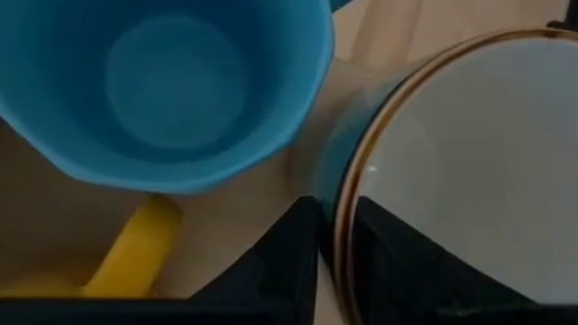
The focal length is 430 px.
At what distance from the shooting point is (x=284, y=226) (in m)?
0.087

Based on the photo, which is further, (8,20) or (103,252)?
(103,252)

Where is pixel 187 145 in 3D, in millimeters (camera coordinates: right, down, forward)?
(-48, -8, 207)

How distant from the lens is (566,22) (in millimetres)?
422

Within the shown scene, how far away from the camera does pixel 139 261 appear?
120 mm

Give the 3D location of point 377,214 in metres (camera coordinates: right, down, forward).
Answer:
(0.019, 0.011, 0.093)

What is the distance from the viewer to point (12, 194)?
0.197m

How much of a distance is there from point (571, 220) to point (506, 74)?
5.3cm

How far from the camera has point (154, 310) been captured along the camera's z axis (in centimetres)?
3.5

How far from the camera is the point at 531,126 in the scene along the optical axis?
13.1cm

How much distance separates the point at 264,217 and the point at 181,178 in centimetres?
10.0

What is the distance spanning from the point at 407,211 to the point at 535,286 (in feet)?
0.157

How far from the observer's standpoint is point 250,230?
0.220 metres

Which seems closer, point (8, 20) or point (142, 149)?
point (8, 20)

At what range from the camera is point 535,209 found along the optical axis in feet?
0.444

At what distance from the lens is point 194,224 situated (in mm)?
214

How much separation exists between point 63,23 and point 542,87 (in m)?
0.157

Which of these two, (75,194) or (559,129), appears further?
(75,194)

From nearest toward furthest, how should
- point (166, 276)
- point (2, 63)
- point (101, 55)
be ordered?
point (2, 63), point (101, 55), point (166, 276)

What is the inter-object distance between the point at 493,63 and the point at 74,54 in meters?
0.144

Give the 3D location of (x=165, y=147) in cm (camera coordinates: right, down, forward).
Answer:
(-5.8, -0.7, 20.4)

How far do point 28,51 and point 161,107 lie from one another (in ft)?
0.257

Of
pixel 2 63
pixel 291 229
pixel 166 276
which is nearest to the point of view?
pixel 291 229
